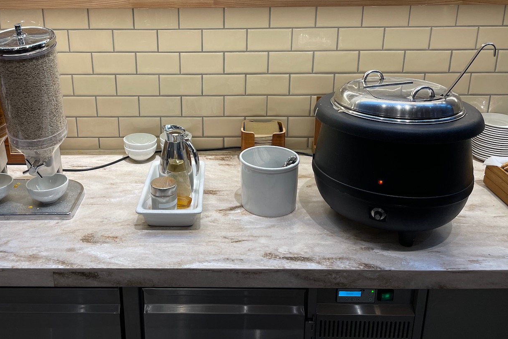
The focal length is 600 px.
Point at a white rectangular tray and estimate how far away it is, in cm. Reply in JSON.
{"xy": [171, 213], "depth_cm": 153.4}
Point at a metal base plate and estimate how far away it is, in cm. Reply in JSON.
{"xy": [17, 206], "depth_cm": 163.6}
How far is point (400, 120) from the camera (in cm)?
137.9
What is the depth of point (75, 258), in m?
1.450
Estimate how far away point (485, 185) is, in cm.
172.8
